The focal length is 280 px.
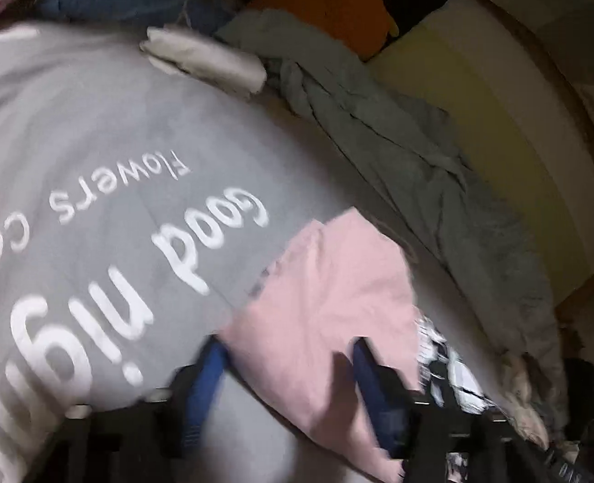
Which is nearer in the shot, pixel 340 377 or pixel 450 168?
pixel 340 377

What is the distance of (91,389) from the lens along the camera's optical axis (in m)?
0.07

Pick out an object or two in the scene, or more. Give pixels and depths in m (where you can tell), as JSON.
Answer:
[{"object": "folded white cloth", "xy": [206, 56], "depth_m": 0.295}, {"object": "crumpled grey-blue blanket", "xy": [402, 147], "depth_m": 0.599}, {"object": "orange cushion", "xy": [334, 10]}, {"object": "pink shirt", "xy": [334, 293]}, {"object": "grey bed cover", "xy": [82, 124], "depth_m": 0.126}]

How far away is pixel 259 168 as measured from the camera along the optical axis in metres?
0.25

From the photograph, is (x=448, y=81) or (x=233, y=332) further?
(x=448, y=81)

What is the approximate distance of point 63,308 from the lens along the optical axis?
0.07m

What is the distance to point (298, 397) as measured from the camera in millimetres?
104

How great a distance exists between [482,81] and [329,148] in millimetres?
861

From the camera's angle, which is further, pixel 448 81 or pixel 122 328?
pixel 448 81

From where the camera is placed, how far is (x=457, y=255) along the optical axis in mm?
528

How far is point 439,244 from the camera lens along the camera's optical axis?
0.55m

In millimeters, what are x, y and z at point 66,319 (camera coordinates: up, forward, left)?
(-26, 72, 83)

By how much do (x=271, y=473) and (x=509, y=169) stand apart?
124.4 centimetres

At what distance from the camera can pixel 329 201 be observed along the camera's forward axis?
311 millimetres

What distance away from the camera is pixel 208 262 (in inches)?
5.40

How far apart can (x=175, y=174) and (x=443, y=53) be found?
114.1 centimetres

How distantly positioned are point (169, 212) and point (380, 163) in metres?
0.53

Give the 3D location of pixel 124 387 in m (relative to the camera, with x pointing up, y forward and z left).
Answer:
(-0.050, 0.074, 0.060)
